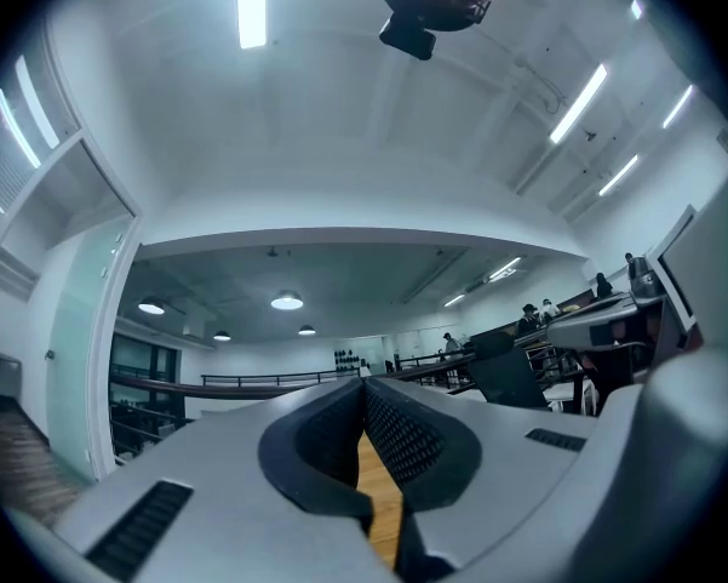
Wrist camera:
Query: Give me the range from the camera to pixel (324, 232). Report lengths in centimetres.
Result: About 157.4 cm
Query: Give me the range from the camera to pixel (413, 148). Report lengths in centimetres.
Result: About 241.0 cm
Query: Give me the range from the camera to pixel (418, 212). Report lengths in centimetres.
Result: About 187.4 cm
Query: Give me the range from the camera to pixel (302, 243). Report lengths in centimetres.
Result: About 163.6 cm
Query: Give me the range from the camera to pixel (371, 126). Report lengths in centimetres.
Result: About 206.3 cm
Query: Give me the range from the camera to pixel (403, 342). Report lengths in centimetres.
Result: About 753.9 cm
